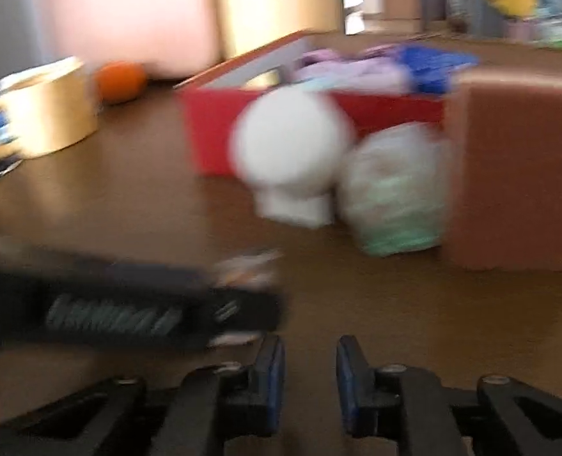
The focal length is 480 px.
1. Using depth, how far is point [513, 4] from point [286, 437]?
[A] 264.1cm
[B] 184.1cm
A
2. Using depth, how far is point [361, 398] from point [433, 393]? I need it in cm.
1.7cm.
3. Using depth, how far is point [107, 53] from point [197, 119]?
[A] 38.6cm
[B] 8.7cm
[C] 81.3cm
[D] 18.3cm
A
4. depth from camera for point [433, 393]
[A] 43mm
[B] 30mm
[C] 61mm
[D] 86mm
D
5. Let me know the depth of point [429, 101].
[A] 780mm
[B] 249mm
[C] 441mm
B
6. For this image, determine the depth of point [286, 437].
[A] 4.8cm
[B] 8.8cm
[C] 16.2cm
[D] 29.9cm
C
